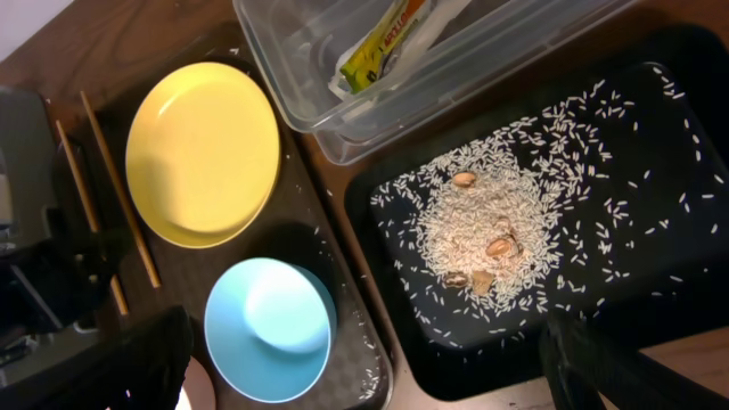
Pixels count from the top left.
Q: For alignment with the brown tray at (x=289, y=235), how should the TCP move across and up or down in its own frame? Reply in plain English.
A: Move the gripper 7.0 cm left and 10.3 cm down.
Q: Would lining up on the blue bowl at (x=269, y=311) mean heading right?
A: no
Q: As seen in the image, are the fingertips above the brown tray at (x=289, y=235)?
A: No.
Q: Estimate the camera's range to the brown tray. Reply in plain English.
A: About 35.3 cm from the camera.
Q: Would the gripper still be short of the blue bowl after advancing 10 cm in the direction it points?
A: yes
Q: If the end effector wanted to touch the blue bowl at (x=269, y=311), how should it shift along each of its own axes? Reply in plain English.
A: In the tool frame, the offset from the fingertips to the blue bowl at (x=269, y=311) is 8.9 cm left, 17.0 cm down and 20.7 cm forward.
